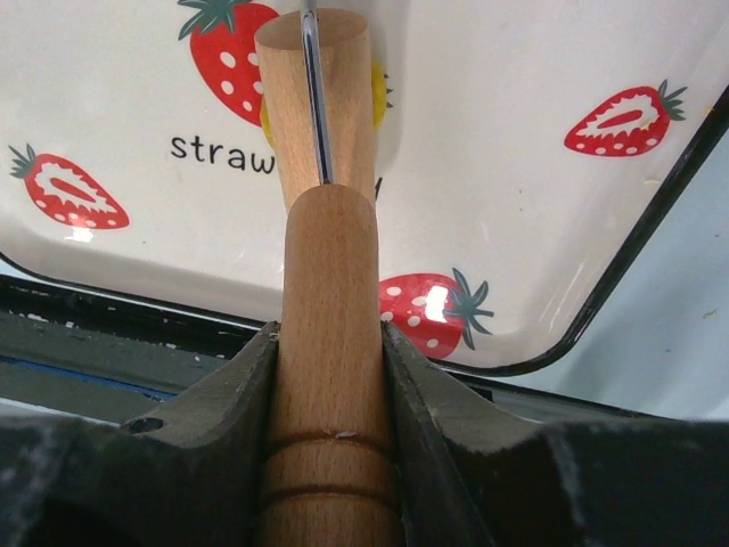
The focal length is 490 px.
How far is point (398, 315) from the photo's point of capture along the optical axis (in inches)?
11.81

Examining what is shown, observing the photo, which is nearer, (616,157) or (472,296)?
(616,157)

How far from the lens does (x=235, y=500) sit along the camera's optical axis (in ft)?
0.260

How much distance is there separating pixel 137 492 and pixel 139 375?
0.359 metres

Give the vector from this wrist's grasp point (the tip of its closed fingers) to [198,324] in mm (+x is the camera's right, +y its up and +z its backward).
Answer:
(-104, -17, -181)

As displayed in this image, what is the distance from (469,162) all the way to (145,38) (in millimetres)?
155

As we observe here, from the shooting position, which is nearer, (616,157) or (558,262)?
(616,157)

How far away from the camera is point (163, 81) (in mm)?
217

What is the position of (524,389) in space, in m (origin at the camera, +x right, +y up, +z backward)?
(0.107, -0.078, -0.338)

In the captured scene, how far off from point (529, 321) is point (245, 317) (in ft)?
0.572

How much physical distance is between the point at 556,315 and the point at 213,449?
259 mm

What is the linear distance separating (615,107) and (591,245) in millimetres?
72

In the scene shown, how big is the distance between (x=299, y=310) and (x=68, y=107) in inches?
7.51

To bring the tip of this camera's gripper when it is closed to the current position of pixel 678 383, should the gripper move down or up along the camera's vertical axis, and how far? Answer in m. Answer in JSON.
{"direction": "down", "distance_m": 0.051}

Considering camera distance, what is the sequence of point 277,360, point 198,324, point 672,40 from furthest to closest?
1. point 198,324
2. point 672,40
3. point 277,360

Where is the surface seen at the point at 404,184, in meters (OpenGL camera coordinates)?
(0.019, 0.044, -0.243)

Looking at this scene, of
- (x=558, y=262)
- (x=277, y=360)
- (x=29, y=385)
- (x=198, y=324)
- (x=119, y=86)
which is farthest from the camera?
(x=29, y=385)

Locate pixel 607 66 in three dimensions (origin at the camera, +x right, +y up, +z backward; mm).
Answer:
(96, 82, -201)

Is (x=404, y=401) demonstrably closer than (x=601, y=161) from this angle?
Yes

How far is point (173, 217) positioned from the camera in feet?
0.877

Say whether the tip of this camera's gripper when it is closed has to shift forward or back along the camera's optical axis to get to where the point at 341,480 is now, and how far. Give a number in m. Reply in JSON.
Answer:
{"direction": "back", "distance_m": 0.056}

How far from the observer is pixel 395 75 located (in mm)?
209

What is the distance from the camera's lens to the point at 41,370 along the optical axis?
374mm

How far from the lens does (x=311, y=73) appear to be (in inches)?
5.93

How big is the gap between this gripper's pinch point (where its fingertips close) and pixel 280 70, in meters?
0.088

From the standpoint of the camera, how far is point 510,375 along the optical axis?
316mm

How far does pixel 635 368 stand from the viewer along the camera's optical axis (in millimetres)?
311
